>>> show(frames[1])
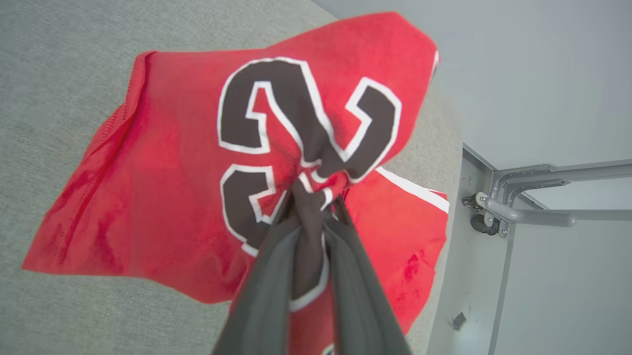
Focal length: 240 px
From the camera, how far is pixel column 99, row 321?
16.9cm
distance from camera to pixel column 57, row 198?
15.5cm
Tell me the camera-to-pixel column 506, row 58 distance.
50.7cm
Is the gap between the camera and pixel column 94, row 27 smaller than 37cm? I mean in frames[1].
Yep
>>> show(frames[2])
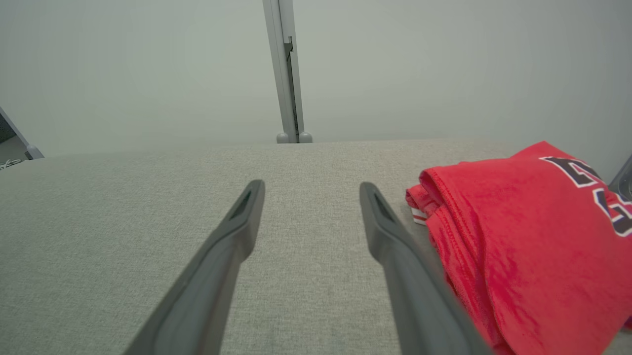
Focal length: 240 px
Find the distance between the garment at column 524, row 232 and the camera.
17.5cm
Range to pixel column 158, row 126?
76.7cm
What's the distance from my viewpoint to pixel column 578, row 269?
16.1cm
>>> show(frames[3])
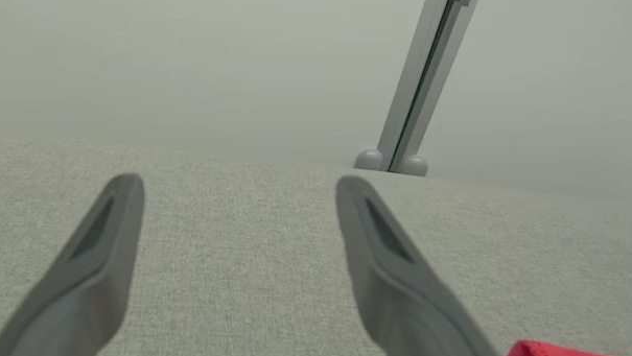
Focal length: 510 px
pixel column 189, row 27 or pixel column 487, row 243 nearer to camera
Pixel column 487, row 243
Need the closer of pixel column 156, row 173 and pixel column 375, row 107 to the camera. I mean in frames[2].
Pixel column 156, row 173
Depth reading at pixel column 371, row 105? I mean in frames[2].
66.7cm
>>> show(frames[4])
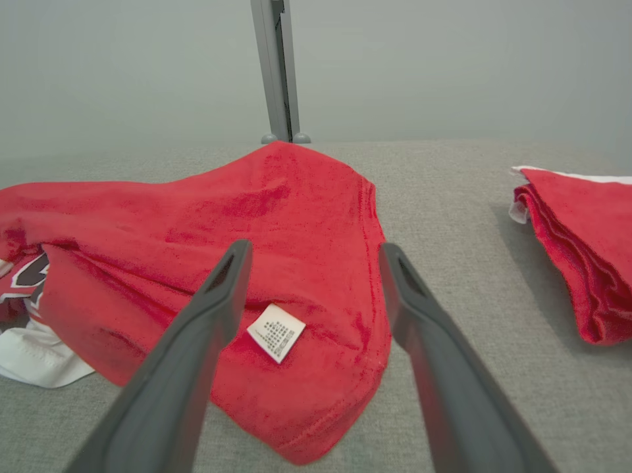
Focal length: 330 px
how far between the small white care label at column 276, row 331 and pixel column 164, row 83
65.9cm
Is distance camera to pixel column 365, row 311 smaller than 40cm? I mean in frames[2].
Yep
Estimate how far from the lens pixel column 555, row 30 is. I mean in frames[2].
51.7cm
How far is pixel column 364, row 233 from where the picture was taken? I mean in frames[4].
25.2cm
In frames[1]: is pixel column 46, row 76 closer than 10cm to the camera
Nope
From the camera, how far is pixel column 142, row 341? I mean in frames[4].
14.9cm
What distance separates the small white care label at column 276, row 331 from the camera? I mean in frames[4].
18.5cm
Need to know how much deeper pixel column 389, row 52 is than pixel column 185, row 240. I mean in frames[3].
38.9cm
